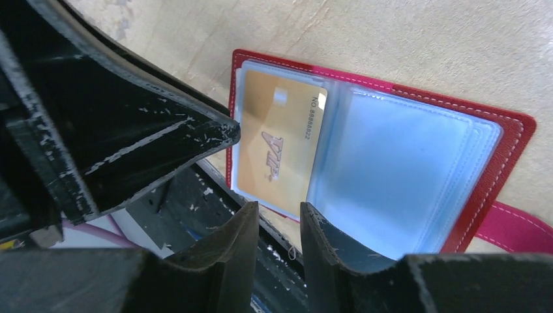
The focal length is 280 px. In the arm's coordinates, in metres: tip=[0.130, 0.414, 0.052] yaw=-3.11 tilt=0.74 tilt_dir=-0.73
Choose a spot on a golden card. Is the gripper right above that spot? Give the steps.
Golden card: pixel (283, 105)
Where the gripper would land: (308, 188)
Error right in the picture ≈ -0.018 m
Error up in the picture ≈ 0.049 m
Picture right, in the arm's axes = (cos(yaw), sin(yaw)) = (cos(-3.11), sin(-3.11)) = (-1.000, -0.032)
Picture up, in the arm's axes = (-sin(yaw), cos(yaw)) = (0.032, -1.000)
Move = error right * picture right + error up * picture up = -0.018 * (-1.000, -0.032) + 0.049 * (0.032, -1.000) = (0.020, -0.048) m
New position = tip + move = (0.130, 0.414) + (0.020, -0.048) = (0.150, 0.366) m
Distance to move = sqrt(0.020^2 + (-0.048)^2) = 0.052 m
Lined up (within 0.02 m)? 0.052 >= 0.02, so no
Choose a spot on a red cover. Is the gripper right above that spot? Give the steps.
Red cover: pixel (517, 123)
Where the gripper would land: (308, 188)
Error right in the picture ≈ 0.093 m
Error up in the picture ≈ 0.049 m
Picture right, in the arm's axes = (cos(yaw), sin(yaw)) = (cos(-3.11), sin(-3.11)) = (-1.000, -0.032)
Picture up, in the arm's axes = (-sin(yaw), cos(yaw)) = (0.032, -1.000)
Move = error right * picture right + error up * picture up = 0.093 * (-1.000, -0.032) + 0.049 * (0.032, -1.000) = (-0.091, -0.052) m
New position = tip + move = (0.130, 0.414) + (-0.091, -0.052) = (0.039, 0.362) m
Distance to move = sqrt((-0.091)^2 + (-0.052)^2) = 0.105 m
Lined up (within 0.02 m)? 0.105 >= 0.02, so no
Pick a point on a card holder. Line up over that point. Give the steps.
Card holder: pixel (394, 167)
Where the gripper would land: (308, 188)
Error right in the picture ≈ 0.049 m
Error up in the picture ≈ 0.022 m
Picture right, in the arm's axes = (cos(yaw), sin(yaw)) = (cos(-3.11), sin(-3.11)) = (-1.000, -0.032)
Picture up, in the arm's axes = (-sin(yaw), cos(yaw)) = (0.032, -1.000)
Move = error right * picture right + error up * picture up = 0.049 * (-1.000, -0.032) + 0.022 * (0.032, -1.000) = (-0.048, -0.024) m
New position = tip + move = (0.130, 0.414) + (-0.048, -0.024) = (0.082, 0.390) m
Distance to move = sqrt((-0.048)^2 + (-0.024)^2) = 0.054 m
Lined up before moving (within 0.02 m)? 0.054 >= 0.02, so no
